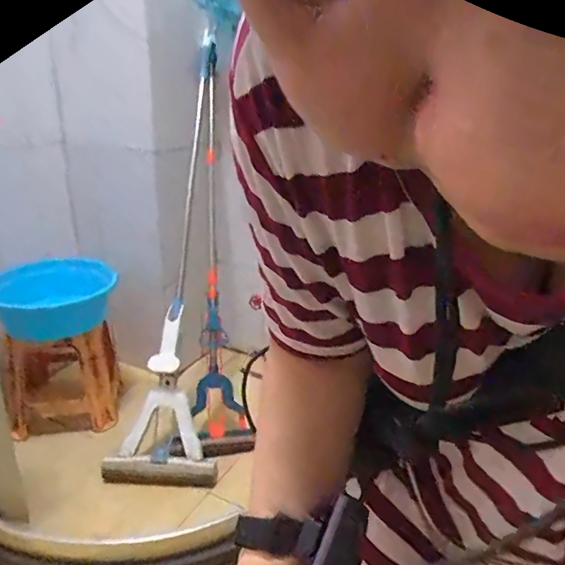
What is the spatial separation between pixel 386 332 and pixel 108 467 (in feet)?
3.564

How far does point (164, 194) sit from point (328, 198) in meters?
1.121

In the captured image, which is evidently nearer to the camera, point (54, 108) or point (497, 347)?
point (497, 347)

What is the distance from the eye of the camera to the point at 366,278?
1.029ft

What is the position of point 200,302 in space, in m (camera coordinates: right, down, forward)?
(-0.223, 0.055, 1.375)

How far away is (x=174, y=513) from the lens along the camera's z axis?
131.9cm

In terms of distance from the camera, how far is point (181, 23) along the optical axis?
53.66 inches

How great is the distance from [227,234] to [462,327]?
4.138 ft

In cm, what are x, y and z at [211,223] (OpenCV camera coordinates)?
(-20.4, -17.1, 145.2)

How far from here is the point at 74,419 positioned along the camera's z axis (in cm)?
141.8

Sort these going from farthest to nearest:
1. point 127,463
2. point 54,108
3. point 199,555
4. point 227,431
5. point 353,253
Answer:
point 54,108
point 227,431
point 127,463
point 199,555
point 353,253

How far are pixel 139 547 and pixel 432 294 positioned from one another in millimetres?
961

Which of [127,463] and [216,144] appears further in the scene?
[216,144]

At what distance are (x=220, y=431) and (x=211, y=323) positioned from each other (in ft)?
0.971

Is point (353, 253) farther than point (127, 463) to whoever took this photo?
No

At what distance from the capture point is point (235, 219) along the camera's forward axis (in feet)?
5.143

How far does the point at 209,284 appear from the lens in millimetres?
1414

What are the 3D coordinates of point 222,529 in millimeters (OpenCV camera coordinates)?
(-124, 508, 1031)

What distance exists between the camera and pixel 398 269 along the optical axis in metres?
0.295

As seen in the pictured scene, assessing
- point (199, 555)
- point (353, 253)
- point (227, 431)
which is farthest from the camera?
point (227, 431)

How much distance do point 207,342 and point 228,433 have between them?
254mm

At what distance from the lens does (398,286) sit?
30.4cm

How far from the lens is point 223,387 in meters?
1.399
